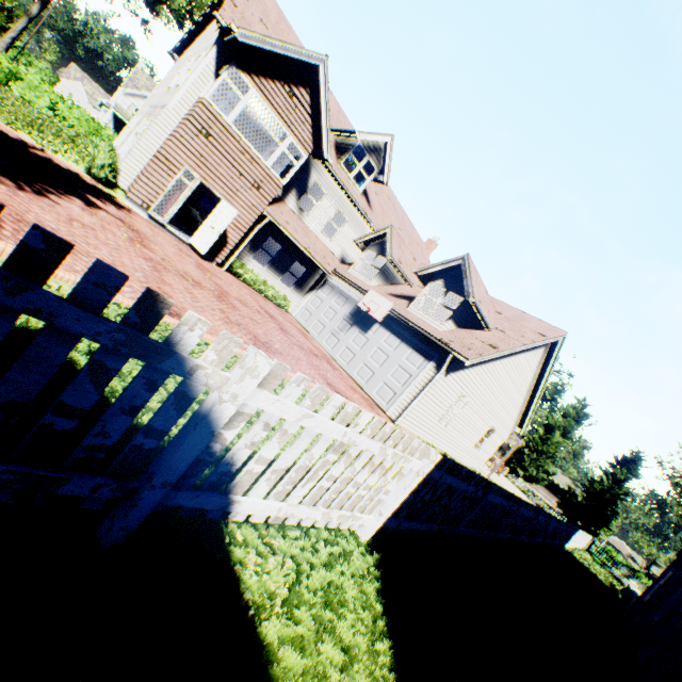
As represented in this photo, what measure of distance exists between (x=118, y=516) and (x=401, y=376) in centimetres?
1230

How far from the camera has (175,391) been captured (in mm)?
1781

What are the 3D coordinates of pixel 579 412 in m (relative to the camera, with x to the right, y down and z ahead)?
(28.90, 8.73, 41.38)

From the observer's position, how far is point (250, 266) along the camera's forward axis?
1727 centimetres

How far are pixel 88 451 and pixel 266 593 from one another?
163 centimetres

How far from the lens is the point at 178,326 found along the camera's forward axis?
162cm

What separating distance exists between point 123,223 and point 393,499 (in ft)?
34.3

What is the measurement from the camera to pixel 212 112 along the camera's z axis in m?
12.5

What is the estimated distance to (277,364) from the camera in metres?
2.04

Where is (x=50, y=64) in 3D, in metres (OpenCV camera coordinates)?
(-67.22, -64.01, 78.94)

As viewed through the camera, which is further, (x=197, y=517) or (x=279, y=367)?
(x=197, y=517)

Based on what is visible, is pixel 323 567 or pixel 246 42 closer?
pixel 323 567

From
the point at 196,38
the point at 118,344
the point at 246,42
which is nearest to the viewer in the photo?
the point at 118,344

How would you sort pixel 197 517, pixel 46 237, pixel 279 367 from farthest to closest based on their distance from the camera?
1. pixel 197 517
2. pixel 279 367
3. pixel 46 237

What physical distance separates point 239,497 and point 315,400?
0.90 meters

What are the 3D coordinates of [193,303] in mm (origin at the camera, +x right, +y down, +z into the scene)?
(-3383, -867, 7816)

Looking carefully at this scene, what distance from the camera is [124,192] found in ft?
43.5

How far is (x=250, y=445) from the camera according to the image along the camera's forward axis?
2.27 meters

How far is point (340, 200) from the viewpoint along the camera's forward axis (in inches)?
711

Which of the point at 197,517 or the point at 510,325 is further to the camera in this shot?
the point at 510,325

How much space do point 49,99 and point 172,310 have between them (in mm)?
23761

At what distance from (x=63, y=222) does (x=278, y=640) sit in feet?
25.9

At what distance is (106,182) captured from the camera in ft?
40.5
